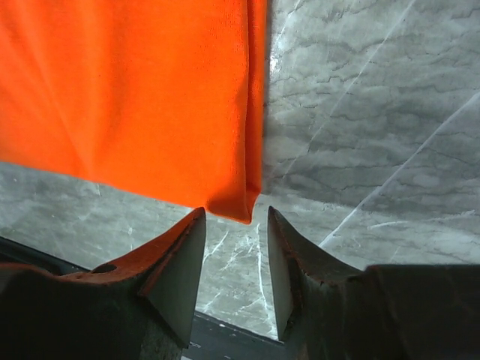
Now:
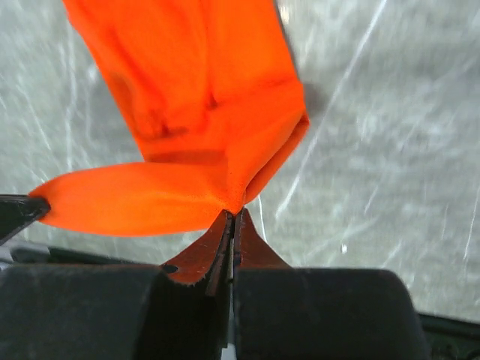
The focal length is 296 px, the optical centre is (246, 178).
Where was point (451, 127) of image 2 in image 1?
out of view
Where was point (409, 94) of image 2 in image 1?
out of view
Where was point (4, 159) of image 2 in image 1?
out of view
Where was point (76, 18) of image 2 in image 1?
out of view
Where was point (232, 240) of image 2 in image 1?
on the gripper
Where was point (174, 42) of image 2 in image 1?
out of view
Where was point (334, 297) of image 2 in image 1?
on the gripper
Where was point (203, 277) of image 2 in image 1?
on the gripper
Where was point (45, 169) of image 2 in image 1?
out of view
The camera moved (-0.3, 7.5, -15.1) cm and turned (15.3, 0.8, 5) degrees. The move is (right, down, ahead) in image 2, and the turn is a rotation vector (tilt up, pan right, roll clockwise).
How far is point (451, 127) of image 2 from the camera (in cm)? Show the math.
In image 1: out of view, so can't triangulate
Estimated depth ≈ 25.1 cm
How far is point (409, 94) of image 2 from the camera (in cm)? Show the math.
In image 1: out of view, so can't triangulate
Estimated depth ≈ 25.0 cm
